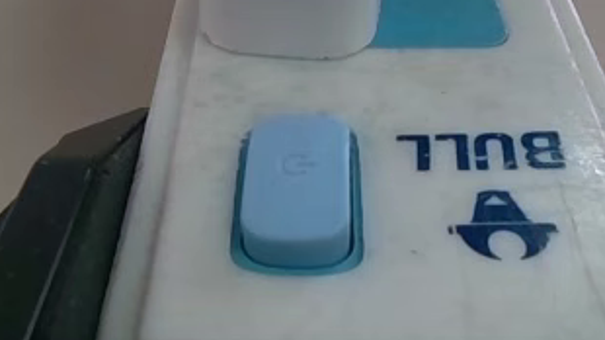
1. Where in the image can you see the power strip? If something is missing from the image, reply "null".
(457, 255)
2. Locate the blue switch and estimate the distance from the camera (centimeters). If something is missing from the image, reply "null".
(297, 196), 8.0 cm
